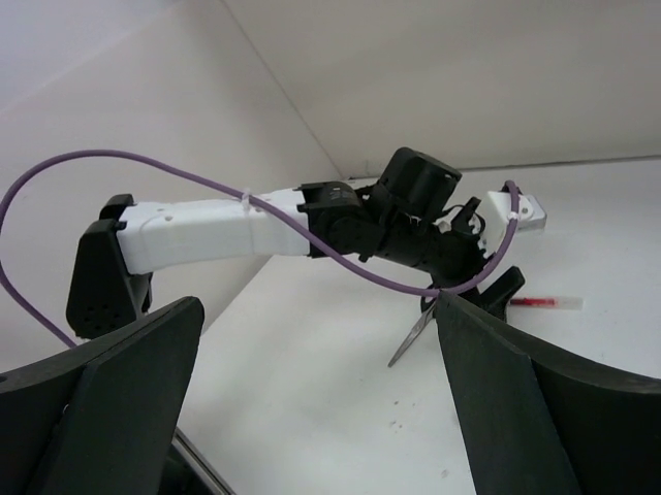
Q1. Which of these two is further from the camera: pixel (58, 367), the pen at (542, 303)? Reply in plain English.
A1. The pen at (542, 303).

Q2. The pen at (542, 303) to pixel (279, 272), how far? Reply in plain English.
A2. It's about 565 mm.

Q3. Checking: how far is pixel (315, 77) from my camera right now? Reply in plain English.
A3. Around 932 mm.

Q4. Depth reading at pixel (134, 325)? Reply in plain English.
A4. 112 mm, roughly.

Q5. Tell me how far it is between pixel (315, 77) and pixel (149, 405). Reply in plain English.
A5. Just about 934 mm.

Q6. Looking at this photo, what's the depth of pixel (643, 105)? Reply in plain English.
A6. Its depth is about 580 mm.

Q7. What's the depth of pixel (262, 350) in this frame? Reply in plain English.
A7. Somewhere near 749 mm.

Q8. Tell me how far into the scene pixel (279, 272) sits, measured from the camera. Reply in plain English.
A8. Estimated at 924 mm.

